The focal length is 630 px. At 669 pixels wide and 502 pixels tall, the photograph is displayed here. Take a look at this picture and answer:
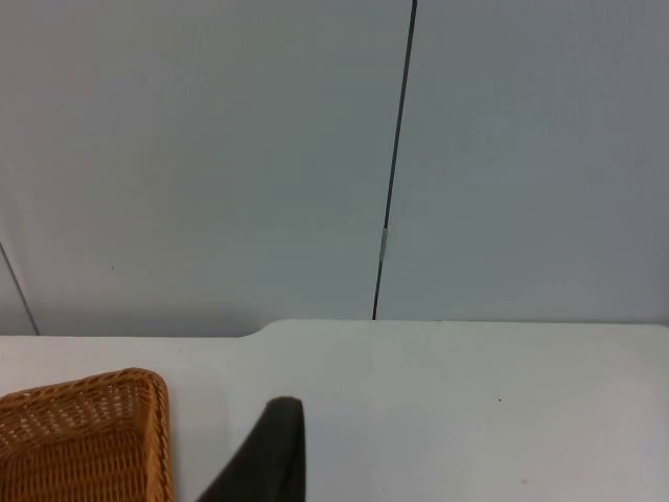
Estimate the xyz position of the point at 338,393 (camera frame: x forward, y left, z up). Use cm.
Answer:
(67.8, -0.5, -13.3)

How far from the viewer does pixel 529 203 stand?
0.638 metres

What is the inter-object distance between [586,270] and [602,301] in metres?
0.062

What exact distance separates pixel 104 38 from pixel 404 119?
0.256 metres

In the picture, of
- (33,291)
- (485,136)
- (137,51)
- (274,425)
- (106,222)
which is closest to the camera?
(274,425)

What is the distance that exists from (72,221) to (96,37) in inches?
8.04

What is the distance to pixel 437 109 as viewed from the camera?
0.561 m

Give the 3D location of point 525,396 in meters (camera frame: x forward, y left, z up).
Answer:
(0.684, -0.205, -0.136)

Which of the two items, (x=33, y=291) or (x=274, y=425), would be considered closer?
(x=274, y=425)

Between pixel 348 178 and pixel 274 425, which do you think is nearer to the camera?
pixel 274 425

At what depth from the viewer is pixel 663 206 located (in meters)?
0.645

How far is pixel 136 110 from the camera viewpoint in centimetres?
55.6

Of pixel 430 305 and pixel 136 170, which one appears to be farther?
pixel 430 305

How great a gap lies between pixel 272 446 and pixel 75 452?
0.579 m

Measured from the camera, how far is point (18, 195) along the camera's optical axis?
618 mm

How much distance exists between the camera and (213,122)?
0.566 meters

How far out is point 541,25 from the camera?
51.1 cm

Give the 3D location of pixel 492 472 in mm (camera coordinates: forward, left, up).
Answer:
(617, -153, -195)

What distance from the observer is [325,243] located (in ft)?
2.198

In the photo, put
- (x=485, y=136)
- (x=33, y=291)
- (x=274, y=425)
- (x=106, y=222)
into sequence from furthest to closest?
(x=33, y=291)
(x=106, y=222)
(x=485, y=136)
(x=274, y=425)

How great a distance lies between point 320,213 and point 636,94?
0.303 meters

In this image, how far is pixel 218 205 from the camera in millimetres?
632
